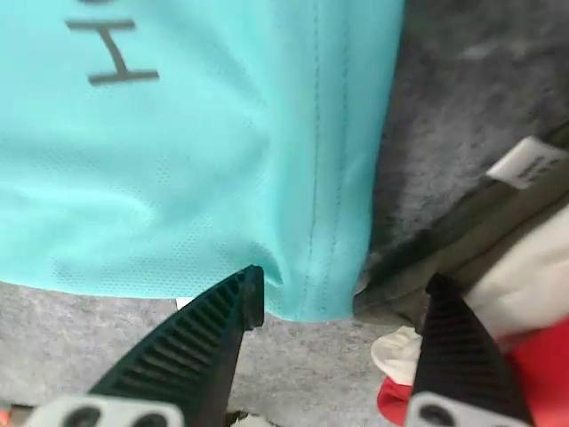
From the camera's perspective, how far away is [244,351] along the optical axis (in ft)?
0.663

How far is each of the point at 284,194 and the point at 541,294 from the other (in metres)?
0.069

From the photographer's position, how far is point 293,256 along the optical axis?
0.403 feet

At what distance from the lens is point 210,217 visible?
0.130 metres

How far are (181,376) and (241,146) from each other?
0.200ft

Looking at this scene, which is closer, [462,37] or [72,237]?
[462,37]

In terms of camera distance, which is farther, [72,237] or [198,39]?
[72,237]

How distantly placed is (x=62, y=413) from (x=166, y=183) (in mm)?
69

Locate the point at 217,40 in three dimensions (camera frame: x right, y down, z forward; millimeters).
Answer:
(-19, -43, 100)

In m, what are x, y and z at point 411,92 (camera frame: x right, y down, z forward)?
(0.031, -0.031, 0.105)

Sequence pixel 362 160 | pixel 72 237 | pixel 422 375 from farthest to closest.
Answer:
1. pixel 72 237
2. pixel 362 160
3. pixel 422 375

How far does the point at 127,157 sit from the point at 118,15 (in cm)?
3.9

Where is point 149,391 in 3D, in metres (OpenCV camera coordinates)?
(-0.029, 0.036, 0.081)

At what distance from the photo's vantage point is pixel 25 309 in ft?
0.642

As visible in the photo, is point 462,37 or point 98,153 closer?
point 462,37

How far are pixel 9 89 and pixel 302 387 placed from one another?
19.0cm

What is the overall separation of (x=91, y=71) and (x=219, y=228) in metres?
0.057

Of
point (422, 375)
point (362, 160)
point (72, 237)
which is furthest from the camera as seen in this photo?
point (72, 237)

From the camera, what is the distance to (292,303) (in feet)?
0.436

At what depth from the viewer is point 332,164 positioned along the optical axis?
10.7 centimetres

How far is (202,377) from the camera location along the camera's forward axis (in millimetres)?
86

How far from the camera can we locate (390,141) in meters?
0.115

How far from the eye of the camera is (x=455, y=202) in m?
0.126
